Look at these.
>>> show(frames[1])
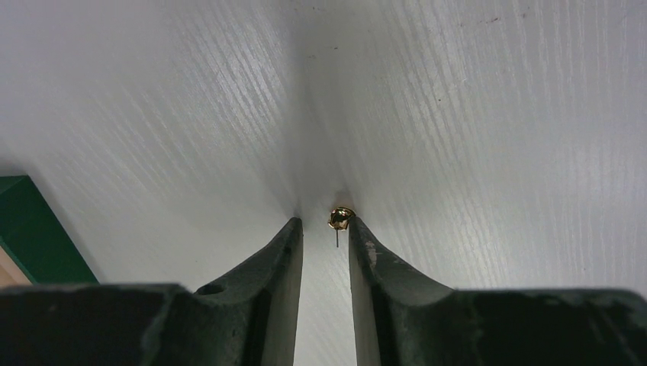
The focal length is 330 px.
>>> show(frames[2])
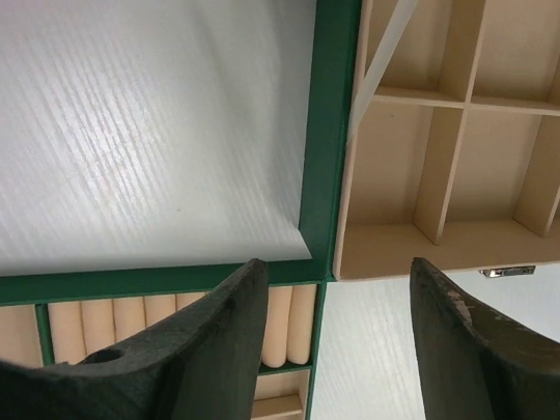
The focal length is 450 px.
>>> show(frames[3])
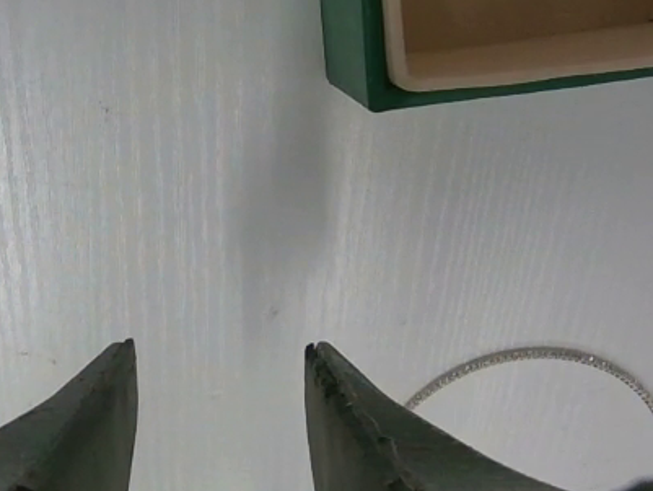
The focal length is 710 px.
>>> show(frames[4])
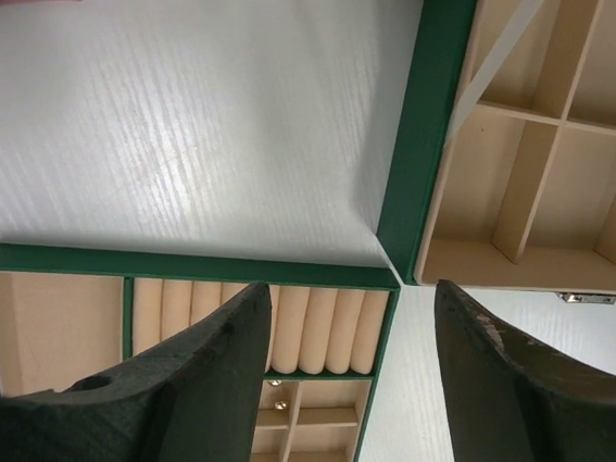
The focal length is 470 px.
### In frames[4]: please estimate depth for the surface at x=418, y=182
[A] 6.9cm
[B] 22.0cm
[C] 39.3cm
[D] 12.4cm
B

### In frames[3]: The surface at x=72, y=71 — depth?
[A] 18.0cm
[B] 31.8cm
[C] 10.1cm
A

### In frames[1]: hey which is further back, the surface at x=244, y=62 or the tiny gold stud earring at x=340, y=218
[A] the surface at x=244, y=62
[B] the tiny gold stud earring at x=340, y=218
B

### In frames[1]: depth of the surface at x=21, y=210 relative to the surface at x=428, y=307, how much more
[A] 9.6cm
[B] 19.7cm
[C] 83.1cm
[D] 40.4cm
A

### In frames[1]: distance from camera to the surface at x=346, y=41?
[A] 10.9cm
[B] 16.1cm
A

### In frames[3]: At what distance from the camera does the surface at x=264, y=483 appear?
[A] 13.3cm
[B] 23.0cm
B

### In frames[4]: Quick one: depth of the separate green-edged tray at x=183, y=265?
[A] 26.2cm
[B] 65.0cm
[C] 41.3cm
A

